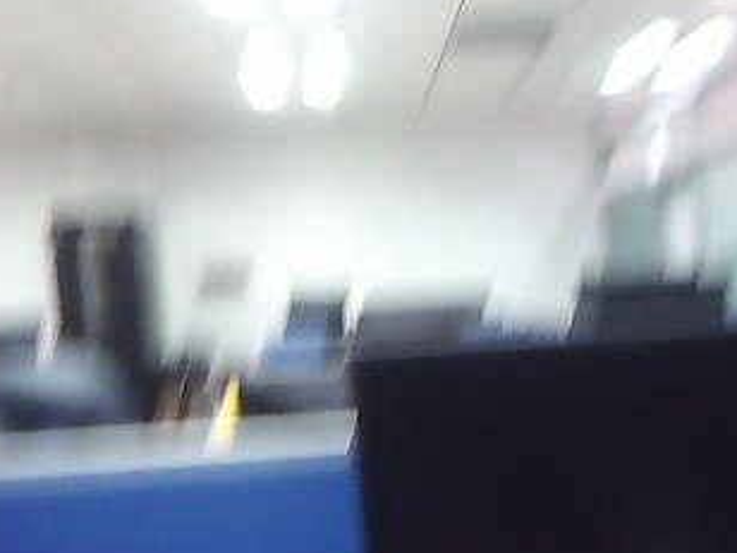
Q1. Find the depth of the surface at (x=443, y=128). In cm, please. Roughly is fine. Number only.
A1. 580

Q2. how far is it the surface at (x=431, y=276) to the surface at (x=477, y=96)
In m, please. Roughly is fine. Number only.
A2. 0.98

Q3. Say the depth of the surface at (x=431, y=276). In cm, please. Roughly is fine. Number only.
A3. 571

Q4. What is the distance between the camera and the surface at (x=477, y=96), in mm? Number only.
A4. 5801

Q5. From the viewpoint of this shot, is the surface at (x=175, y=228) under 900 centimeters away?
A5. Yes

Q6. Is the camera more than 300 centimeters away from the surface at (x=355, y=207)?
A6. Yes

